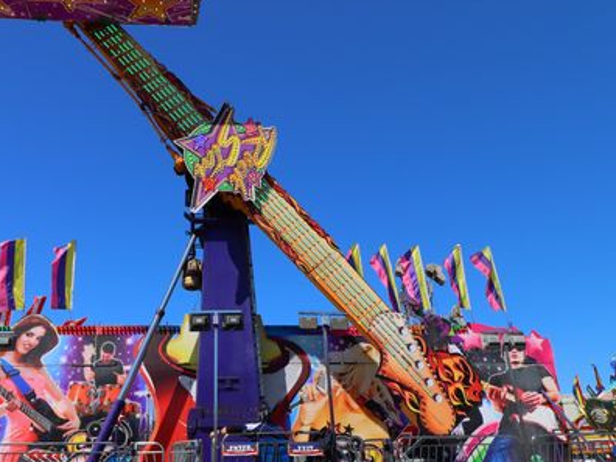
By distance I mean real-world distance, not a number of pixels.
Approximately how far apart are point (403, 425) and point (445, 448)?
674cm

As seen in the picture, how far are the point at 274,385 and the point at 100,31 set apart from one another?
14130mm

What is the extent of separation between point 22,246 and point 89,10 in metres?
12.9

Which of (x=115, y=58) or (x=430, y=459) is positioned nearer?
(x=430, y=459)

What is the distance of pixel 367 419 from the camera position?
1979 cm

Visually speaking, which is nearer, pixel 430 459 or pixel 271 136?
pixel 430 459

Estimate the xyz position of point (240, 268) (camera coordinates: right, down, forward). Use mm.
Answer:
(-2267, 1210, 16433)

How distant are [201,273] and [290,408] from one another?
6245mm

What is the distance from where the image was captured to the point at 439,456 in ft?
42.1

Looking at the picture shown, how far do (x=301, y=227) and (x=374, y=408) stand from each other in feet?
25.8

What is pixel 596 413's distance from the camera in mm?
23776

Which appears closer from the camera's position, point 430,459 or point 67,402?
point 430,459

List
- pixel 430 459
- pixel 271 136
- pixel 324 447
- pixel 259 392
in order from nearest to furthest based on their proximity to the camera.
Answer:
1. pixel 324 447
2. pixel 430 459
3. pixel 259 392
4. pixel 271 136

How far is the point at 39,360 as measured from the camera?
18.3 m

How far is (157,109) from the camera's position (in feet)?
57.8

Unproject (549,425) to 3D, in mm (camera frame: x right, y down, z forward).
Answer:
(10021, 8303, 23347)

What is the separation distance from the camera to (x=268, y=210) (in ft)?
56.7

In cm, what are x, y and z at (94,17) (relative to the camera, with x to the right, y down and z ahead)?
(-721, -712, 1670)

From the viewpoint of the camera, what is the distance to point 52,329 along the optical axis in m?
18.9

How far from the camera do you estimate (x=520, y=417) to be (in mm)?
22956

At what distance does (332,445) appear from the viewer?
9.69m

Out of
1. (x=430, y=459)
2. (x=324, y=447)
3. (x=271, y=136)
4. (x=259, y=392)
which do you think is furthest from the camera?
(x=271, y=136)

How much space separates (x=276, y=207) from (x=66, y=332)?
9709 mm
